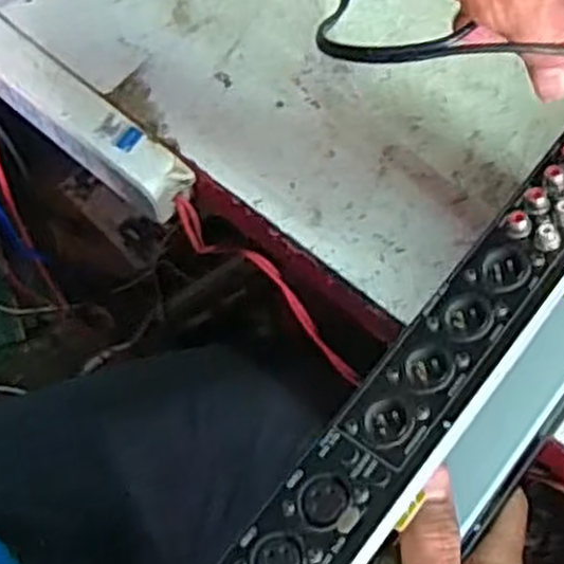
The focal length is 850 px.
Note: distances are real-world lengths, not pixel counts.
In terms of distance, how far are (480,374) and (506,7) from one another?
135mm

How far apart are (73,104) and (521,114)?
26.7cm

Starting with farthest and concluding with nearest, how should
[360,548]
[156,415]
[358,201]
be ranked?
[156,415] → [358,201] → [360,548]

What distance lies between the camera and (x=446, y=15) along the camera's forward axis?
1.706ft

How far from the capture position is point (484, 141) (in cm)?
49.1

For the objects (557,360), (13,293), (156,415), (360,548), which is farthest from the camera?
(13,293)

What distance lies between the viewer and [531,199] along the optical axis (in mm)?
355

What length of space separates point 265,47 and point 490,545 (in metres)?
0.32

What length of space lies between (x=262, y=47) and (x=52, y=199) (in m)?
0.44

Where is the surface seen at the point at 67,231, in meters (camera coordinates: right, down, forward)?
(-0.227, -0.055, 0.921)

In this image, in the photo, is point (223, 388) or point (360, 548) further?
point (223, 388)

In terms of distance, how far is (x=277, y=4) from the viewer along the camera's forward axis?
20.99 inches

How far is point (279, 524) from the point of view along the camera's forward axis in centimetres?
31.6

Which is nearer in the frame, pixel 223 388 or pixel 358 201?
pixel 358 201

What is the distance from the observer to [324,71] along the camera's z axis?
512 mm

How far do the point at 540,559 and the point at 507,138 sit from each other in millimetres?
411

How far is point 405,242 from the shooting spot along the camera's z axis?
46.9 centimetres

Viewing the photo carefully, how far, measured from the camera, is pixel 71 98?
51.5cm

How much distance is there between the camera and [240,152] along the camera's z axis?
1.625 feet

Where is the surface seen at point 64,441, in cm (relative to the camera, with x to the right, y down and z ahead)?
(-15.4, 11.3, 62.0)

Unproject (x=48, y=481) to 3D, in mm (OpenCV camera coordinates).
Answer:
(-158, 136, 594)

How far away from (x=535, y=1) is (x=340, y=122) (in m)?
0.22

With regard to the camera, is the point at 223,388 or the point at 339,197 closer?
the point at 339,197
